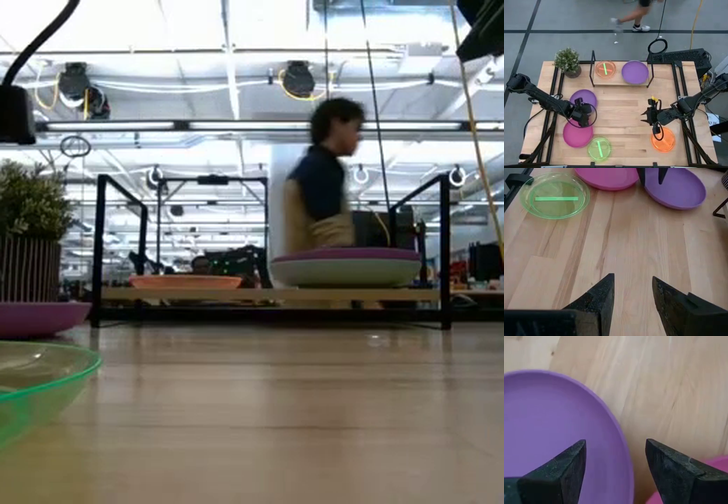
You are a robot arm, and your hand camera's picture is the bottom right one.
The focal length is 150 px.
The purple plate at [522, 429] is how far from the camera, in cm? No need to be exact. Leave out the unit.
15
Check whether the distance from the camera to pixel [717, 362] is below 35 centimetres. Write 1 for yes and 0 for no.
1
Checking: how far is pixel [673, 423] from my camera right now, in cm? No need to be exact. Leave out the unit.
15
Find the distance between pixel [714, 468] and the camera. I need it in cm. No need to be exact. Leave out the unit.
7
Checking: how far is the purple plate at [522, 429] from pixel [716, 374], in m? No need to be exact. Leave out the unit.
0.20
